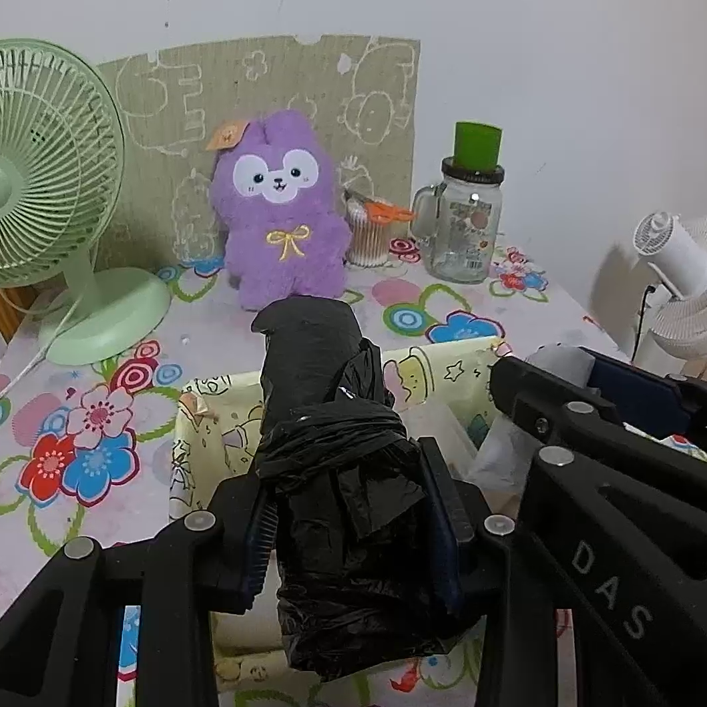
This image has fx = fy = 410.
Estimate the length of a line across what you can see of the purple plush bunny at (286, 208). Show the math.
Actual span ≈ 12.1 cm
Opposite edges: (223, 222), (333, 198)
Span in the image = √((333 - 223)² + (222 - 198)²) = 113 px
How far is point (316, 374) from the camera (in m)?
0.112
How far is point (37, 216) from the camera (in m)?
0.239
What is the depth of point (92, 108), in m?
0.225
